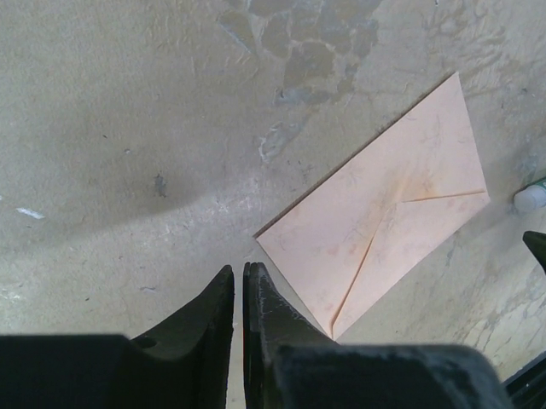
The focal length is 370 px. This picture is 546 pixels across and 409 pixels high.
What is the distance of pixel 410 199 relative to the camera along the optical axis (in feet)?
0.813

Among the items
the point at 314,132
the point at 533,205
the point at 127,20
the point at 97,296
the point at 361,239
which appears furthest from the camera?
the point at 533,205

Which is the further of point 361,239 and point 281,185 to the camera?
point 361,239

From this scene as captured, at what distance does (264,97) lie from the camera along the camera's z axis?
17.7 cm

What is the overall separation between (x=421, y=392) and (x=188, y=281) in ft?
0.565

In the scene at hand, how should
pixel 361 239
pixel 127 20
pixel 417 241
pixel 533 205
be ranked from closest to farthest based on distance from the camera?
1. pixel 127 20
2. pixel 361 239
3. pixel 417 241
4. pixel 533 205

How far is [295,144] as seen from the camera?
19.4cm

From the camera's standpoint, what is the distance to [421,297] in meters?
0.295

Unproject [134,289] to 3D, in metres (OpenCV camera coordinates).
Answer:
(-0.069, 0.042, 0.179)

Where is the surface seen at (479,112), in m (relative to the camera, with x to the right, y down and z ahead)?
(0.141, -0.063, 0.254)

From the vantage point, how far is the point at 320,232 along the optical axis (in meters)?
0.221

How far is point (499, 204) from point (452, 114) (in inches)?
4.41

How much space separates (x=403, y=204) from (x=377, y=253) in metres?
0.037

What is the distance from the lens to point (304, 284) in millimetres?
229

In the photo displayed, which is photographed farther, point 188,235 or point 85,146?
point 188,235

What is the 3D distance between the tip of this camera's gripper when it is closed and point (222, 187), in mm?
51

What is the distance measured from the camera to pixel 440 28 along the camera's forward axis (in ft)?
0.700

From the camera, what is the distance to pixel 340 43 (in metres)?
0.187

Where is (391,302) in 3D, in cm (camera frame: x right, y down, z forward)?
(9.0, 7.5, 28.0)

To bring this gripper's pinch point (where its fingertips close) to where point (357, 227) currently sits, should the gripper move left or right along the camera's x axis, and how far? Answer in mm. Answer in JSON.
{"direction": "right", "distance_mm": 65}

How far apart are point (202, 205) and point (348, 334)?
157 mm

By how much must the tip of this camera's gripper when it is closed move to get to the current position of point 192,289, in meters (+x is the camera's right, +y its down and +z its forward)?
(-0.031, 0.020, 0.046)

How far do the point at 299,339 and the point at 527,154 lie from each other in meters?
0.307

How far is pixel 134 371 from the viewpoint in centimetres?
3.7

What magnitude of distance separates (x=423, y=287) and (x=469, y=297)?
0.238 feet

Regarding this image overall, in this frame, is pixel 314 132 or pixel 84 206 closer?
pixel 84 206

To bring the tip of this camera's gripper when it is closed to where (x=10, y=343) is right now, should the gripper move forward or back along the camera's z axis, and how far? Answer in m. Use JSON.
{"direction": "back", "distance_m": 0.115}
